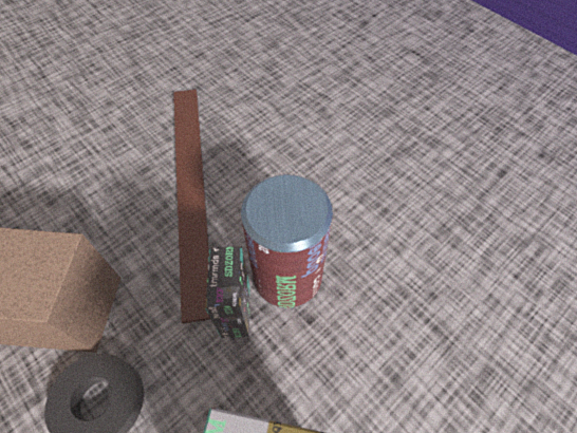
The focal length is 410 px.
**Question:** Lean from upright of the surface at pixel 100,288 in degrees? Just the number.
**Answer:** 0

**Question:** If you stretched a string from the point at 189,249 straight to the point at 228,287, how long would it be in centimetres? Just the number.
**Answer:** 11.4

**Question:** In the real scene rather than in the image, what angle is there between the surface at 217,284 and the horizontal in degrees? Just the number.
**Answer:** 0

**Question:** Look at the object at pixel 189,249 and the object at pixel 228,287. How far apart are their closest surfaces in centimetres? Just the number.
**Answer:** 0.7

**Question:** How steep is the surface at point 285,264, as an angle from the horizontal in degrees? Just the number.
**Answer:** 90

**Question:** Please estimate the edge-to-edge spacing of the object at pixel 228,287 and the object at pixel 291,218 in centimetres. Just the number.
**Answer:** 0.4

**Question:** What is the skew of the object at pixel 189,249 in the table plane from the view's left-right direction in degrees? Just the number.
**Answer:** 81

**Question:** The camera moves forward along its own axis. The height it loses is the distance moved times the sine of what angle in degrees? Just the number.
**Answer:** 58

